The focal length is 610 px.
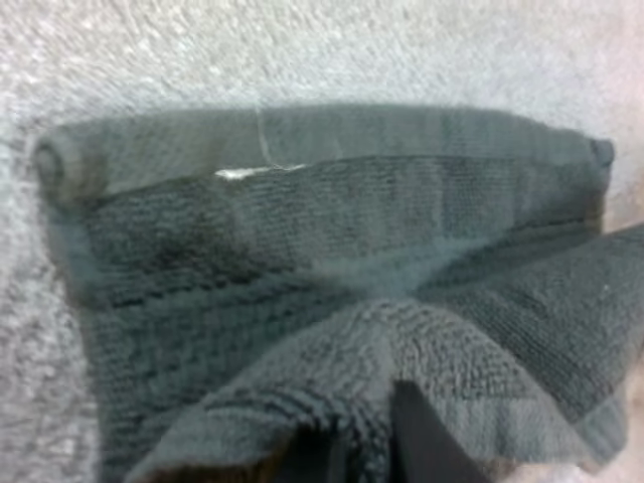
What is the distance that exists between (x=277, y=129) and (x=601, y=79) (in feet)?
0.970

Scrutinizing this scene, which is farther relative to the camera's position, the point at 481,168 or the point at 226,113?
the point at 481,168

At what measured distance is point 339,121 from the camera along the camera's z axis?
0.157m

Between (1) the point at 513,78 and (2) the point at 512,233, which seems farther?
(1) the point at 513,78

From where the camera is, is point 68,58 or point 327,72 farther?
point 327,72

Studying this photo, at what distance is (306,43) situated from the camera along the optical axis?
204 millimetres

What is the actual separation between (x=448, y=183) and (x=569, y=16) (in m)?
0.214

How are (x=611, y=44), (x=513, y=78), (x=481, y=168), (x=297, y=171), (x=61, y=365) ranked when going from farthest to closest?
1. (x=611, y=44)
2. (x=513, y=78)
3. (x=481, y=168)
4. (x=297, y=171)
5. (x=61, y=365)

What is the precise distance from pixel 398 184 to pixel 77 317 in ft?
0.290

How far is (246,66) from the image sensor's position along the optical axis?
18.6 centimetres

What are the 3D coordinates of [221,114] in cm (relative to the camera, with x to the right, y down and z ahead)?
(-2.6, -3.2, 14.2)

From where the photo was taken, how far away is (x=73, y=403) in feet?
0.336

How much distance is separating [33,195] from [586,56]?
12.54 inches

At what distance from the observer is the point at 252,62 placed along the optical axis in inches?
7.40

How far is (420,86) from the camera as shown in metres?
0.247

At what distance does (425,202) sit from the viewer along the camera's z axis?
0.555 feet

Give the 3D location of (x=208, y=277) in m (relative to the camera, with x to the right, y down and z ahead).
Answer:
(-0.025, 0.005, 0.120)

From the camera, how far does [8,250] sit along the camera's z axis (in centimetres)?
13.7

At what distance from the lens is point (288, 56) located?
0.198 metres

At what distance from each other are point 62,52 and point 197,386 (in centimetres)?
8.9

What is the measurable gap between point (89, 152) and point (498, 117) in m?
0.161

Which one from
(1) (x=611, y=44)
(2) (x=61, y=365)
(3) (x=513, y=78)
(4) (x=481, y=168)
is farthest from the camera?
(1) (x=611, y=44)

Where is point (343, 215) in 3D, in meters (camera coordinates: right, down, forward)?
(0.002, -0.009, 0.147)
